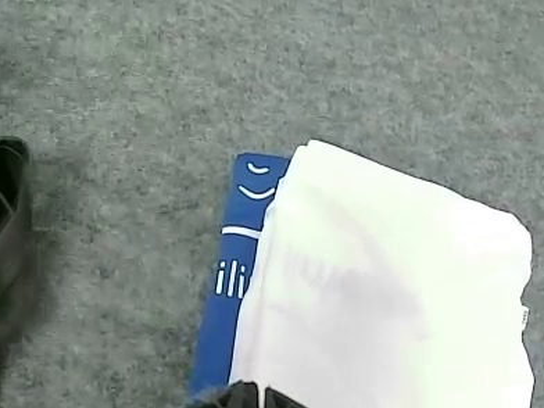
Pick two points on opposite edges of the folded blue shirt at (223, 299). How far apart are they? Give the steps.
Real span ≈ 13.8 cm
Endpoints: (197, 394), (263, 154)
Apparent span = √((263 − 197)² + (394 − 154)²) = 249 px
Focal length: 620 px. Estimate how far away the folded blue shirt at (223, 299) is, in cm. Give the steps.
Depth = focal length × real span ÷ apparent span = 620 × 13.8 ÷ 249 = 34.4 cm
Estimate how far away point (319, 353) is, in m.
0.30
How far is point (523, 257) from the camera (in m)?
0.32
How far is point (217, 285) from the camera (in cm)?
32.3
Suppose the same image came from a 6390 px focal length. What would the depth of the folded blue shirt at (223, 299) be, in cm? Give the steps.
Depth = focal length × real span ÷ apparent span = 6390 × 13.8 ÷ 249 = 354.1 cm
